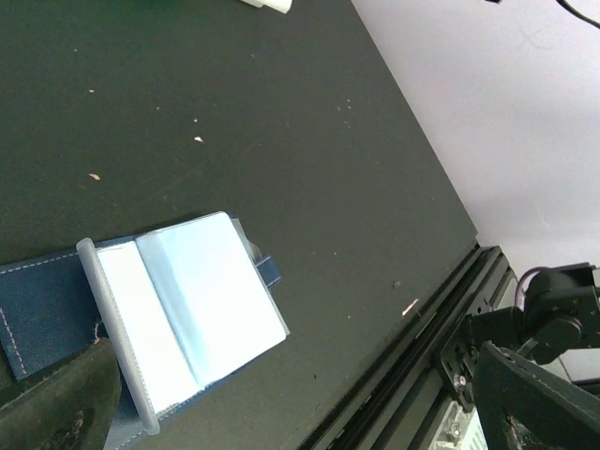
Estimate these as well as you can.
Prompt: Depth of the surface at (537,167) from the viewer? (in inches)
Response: 26.0

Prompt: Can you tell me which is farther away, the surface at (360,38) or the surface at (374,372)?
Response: surface at (360,38)

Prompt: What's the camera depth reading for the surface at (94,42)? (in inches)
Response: 10.7

